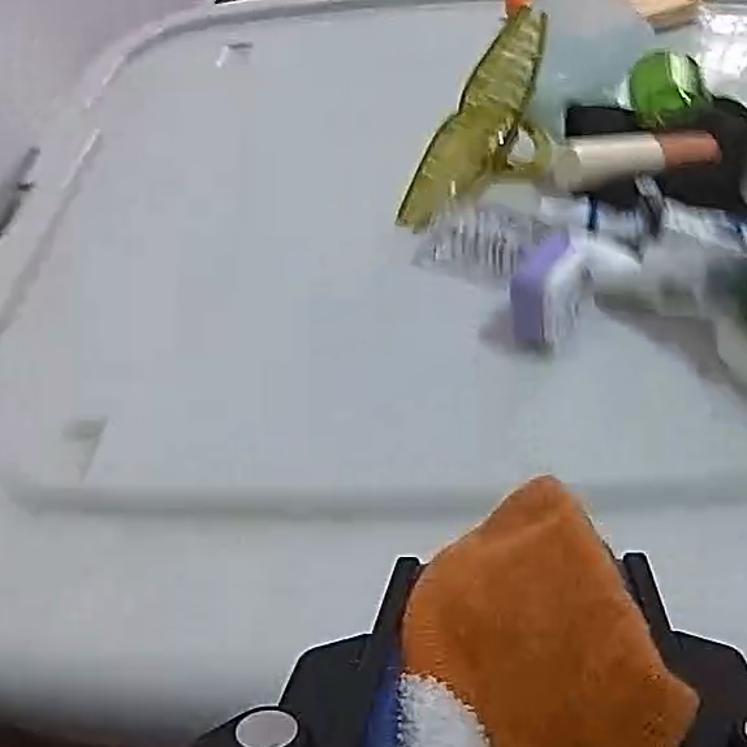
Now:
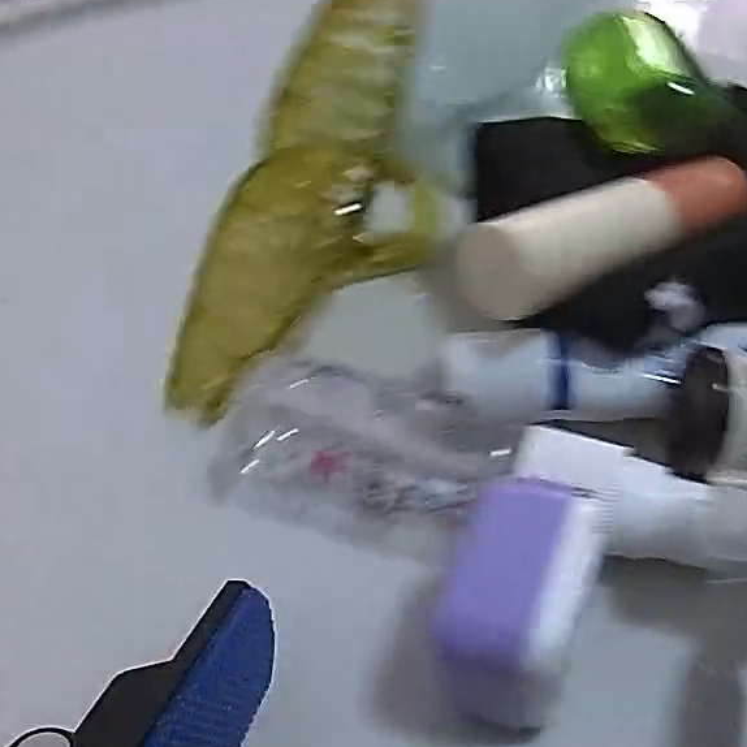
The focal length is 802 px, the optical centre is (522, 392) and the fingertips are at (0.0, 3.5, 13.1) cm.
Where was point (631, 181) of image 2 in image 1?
[642, 134]
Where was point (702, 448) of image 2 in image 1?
[645, 247]
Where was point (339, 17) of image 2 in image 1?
[505, 41]
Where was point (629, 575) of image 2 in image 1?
[616, 306]
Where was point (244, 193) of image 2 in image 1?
[448, 126]
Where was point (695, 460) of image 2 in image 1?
[641, 251]
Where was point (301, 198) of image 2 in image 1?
[479, 131]
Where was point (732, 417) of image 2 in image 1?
[659, 233]
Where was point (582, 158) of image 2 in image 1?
[624, 125]
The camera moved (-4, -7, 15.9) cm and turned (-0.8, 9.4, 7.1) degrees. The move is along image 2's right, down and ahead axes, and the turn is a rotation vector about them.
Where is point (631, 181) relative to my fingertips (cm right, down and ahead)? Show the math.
Match in image 1: (642, 134)
Lens distortion: small
Corrected for the turn = (642, 134) rotated by (0.8, -9.4, -7.1) degrees = (477, 119)
Disparity in x = 477 − 631 = -154 px
Pixels from centre = 477 − 522 = -45 px
Depth = (focal length × move right − pixels from centre × move ahead) / disparity = (802 × (-4) − (-45) × 15.9) / (-154) = (-3208 − (-715.5)) / (-154) = -2492.5 / (-154) = 16.2 cm
Right of the camera ≈ 2.3 cm
Down from the camera ≈ -4.4 cm
Offset = (right, down, depth) − fingertips = (2.3, -4.4, 16.2) − (0.0, 3.5, 13.1) = (2.3, -7.9, 3.1) cm
Between the fingers? no
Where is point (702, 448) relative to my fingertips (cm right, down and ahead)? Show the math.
Match in image 1: (645, 247)
Lens distortion: small
Corrected for the turn = (645, 247) rotated by (0.8, -9.4, -7.1) degrees = (494, 231)
Disparity in y = 231 − 448 = -217 px
Pixels from centre = 231 − 392 = -161 px
Depth = (focal length × move down − pixels from centre × move ahead) / disparity = (802 × (-7) − (-161) × 15.9) / (-217) = (-5614 − (-2559.9)) / (-217) = -3054.1 / (-217) = 14.1 cm
Right of the camera = (x − centre x) × depth / focal length = (702 − 522) × 14.1 / 802 = 3.2 cm
Down from the camera = (y − centre y) × depth / focal length = (448 − 392) × 14.1 / 802 = 1.0 cm
Offset = (right, down, depth) − fingertips = (3.2, 1.0, 14.1) − (0.0, 3.5, 13.1) = (3.2, -2.5, 1.0) cm
Between the fingers? no
